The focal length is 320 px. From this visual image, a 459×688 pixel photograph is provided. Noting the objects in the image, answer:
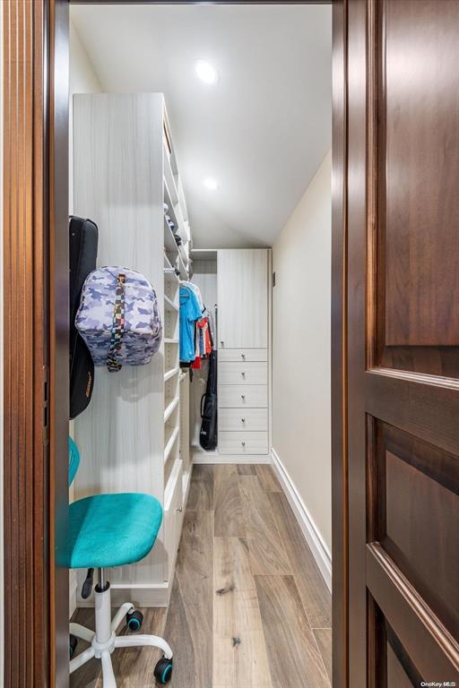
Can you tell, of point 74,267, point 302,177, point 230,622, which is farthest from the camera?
point 302,177

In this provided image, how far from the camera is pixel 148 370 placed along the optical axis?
1.48 meters

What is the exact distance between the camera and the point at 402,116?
1.58 ft

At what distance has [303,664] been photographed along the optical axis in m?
1.23

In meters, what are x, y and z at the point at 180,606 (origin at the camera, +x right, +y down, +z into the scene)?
(-0.23, 1.21, 1.50)

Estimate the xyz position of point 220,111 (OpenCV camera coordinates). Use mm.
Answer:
(-50, -1224, 1707)

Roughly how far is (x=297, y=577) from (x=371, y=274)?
178 cm

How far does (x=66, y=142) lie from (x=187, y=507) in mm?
2414

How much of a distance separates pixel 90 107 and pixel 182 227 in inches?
37.4

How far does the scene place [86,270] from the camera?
1193mm

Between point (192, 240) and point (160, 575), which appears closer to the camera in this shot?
point (160, 575)

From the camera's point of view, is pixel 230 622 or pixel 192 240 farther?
pixel 192 240

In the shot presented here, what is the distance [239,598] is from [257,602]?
0.28ft

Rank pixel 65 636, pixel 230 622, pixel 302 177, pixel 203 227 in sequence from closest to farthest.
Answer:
pixel 65 636 < pixel 230 622 < pixel 302 177 < pixel 203 227

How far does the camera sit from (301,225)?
229cm

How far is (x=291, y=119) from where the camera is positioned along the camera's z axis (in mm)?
1642

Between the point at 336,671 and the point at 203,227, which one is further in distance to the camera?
the point at 203,227

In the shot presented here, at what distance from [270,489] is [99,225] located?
2.38 m

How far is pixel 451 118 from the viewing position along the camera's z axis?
0.39 metres

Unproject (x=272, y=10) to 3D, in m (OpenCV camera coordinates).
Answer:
(0.15, -1.21, 1.17)

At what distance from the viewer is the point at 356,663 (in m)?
0.62

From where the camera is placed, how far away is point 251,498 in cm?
259

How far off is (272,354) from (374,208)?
2.87m
